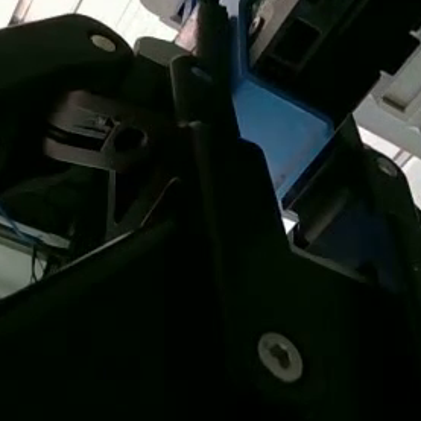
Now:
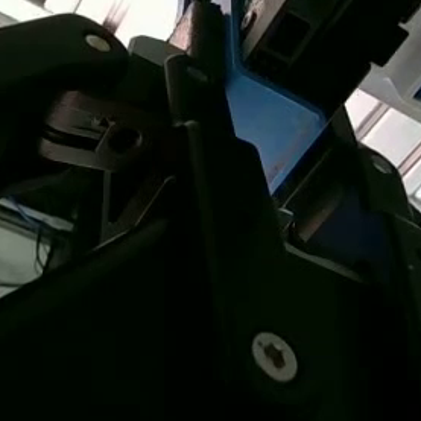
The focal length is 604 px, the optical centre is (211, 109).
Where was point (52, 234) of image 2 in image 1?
[48, 250]
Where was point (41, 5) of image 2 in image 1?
hidden
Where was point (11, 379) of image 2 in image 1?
on the gripper
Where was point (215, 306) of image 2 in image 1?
on the gripper
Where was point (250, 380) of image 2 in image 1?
on the gripper
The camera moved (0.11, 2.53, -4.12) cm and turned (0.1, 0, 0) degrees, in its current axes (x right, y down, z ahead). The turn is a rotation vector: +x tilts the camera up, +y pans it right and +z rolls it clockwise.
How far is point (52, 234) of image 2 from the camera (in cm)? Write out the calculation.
In image 1: (48, 250)
Lens distortion: small
Without the rotation = (48, 250) rotated by (-0.1, 0, 0) degrees = (48, 251)
Disparity in y = 251 - 234 = 17 px
Pixels from centre = 251 - 109 = 142 px
Depth = (focal length × move down - pixels from centre × move ahead) / disparity = (604 × 2.53 - 142 × (-4.12)) / 17 = (1528.12 - (-585.04)) / 17 = 2113.16 / 17 = 124.3 cm
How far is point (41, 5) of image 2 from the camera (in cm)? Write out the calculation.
In image 1: hidden, so can't triangulate
Depth ≈ 32.3 cm
